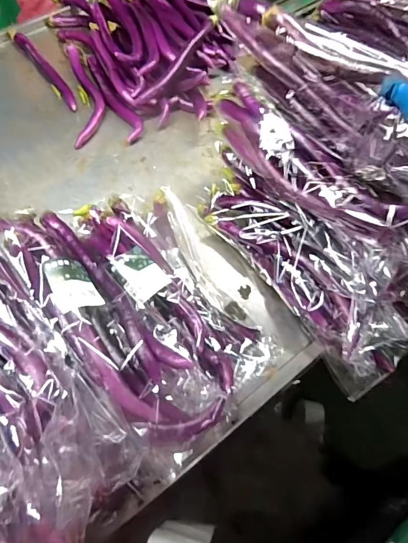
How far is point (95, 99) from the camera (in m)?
0.92
